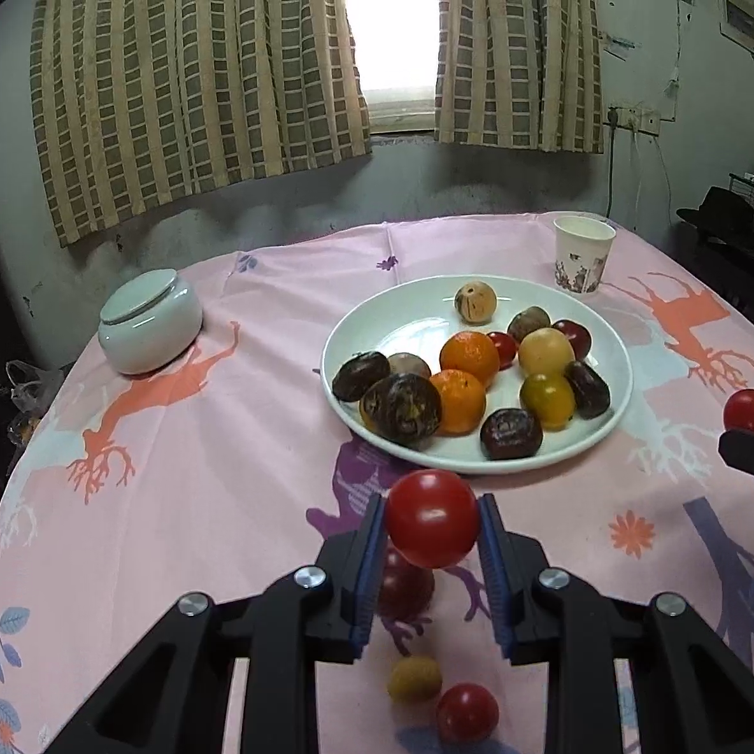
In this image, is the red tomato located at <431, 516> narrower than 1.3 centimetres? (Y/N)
N
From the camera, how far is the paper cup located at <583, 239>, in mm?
Around 365 millimetres.
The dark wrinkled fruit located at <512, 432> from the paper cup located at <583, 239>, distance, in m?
0.248 metres or so.
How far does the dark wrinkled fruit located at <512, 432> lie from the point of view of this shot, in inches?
The dark wrinkled fruit located at <512, 432> sits about 9.8 inches away.
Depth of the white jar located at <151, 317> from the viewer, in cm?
Close to 33.6 centimetres.
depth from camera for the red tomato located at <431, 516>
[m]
The red tomato located at <431, 516> sits about 0.107 metres away.
